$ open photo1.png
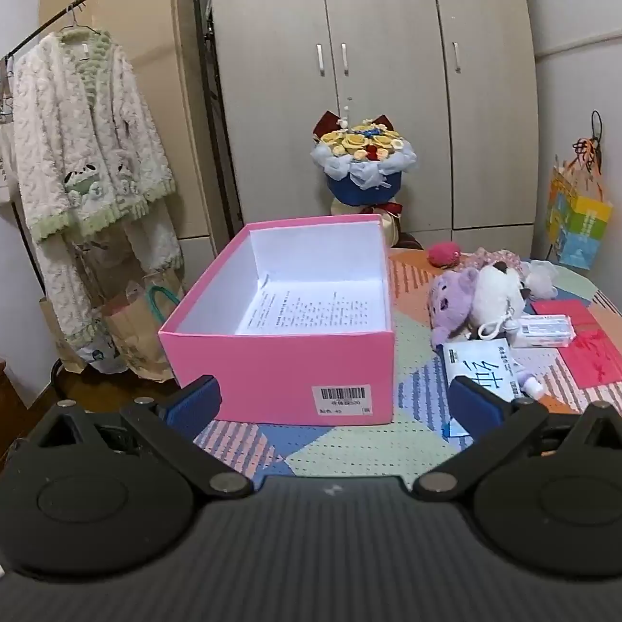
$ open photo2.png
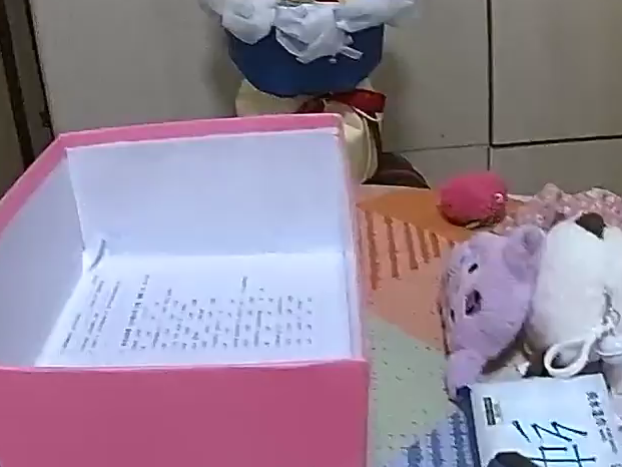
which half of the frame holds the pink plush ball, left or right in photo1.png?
right
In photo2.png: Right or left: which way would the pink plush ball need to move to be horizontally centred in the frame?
left
